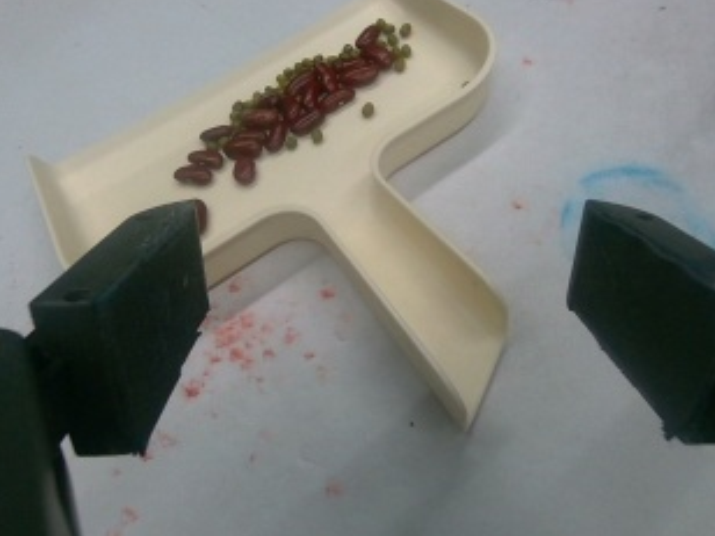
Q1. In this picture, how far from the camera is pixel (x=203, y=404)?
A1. about 0.152 meters

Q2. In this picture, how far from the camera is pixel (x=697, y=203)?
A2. about 0.155 meters

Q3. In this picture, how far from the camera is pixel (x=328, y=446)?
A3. about 0.139 meters

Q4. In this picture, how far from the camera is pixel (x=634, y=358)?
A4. about 0.086 meters

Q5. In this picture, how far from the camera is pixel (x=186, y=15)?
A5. about 0.267 meters

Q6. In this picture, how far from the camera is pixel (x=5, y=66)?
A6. about 0.273 meters

